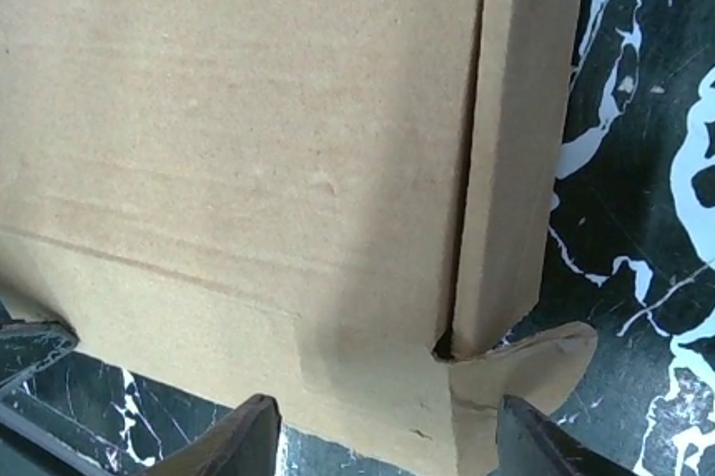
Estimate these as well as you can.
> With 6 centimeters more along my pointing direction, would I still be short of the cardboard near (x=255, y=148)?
no
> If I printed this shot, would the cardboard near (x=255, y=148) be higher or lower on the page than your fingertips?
higher
